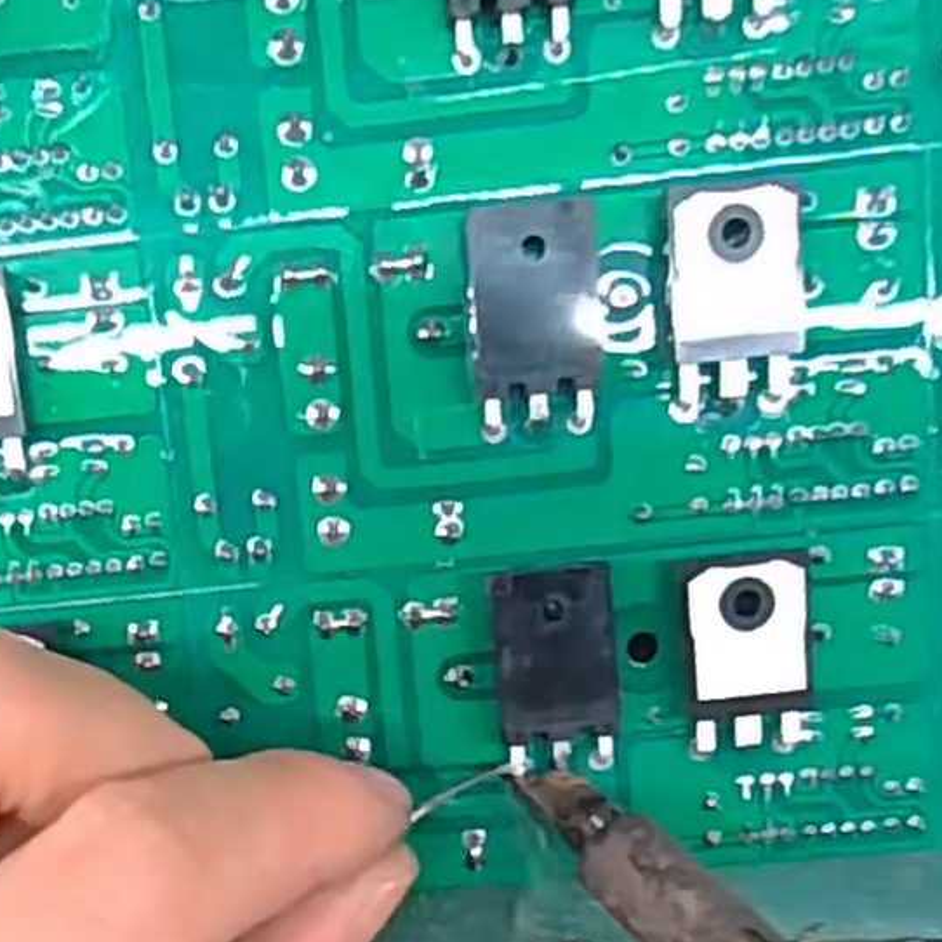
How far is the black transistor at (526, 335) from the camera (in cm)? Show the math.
Edge pixels: (527, 199), (543, 423)
Actual span ≈ 2.7 cm
Apparent span = sqrt((543 - 527)^2 + (423 - 199)^2) = 225 px
Focal length ≈ 1220 px
Distance from the camera = focal length * actual span / apparent span = 1220 * 2.7 / 225 = 14.6 cm
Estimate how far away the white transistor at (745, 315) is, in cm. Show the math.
Edge pixels: (750, 184), (764, 408)
Actual span ≈ 2.7 cm
Apparent span = sqrt((764 - 750)^2 + (408 - 184)^2) = 224 px
Distance from the camera = focal length * actual span / apparent span = 1220 * 2.7 / 224 = 14.7 cm
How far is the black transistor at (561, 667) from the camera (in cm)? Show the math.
Edge pixels: (552, 569), (565, 768)
Actual span ≈ 2.5 cm
Apparent span = sqrt((565 - 552)^2 + (768 - 569)^2) = 199 px
Distance from the camera = focal length * actual span / apparent span = 1220 * 2.5 / 199 = 15.3 cm
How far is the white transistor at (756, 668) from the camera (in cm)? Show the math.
Edge pixels: (745, 561), (755, 747)
Actual span ≈ 2.4 cm
Apparent span = sqrt((755 - 745)^2 + (747 - 561)^2) = 186 px
Distance from the camera = focal length * actual span / apparent span = 1220 * 2.4 / 186 = 15.7 cm
